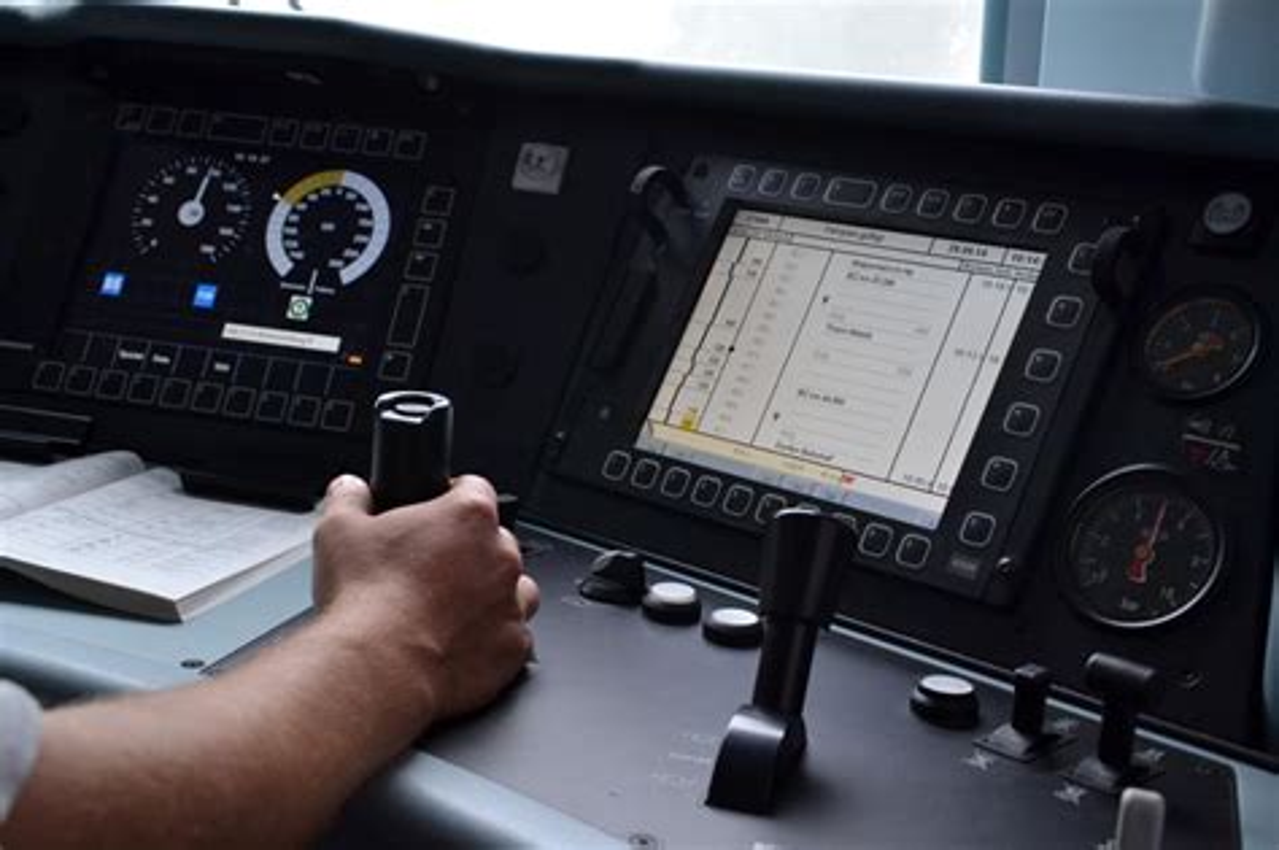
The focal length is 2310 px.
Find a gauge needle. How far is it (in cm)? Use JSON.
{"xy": [1148, 549], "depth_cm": 121.5}
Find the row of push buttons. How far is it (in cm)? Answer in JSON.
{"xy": [899, 198], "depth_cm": 138.6}
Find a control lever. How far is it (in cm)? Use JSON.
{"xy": [783, 657], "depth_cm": 110.2}
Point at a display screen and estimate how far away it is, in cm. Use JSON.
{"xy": [843, 362], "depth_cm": 134.9}
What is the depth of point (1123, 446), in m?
1.246
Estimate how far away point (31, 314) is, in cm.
162.5
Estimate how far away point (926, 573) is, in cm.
126.6
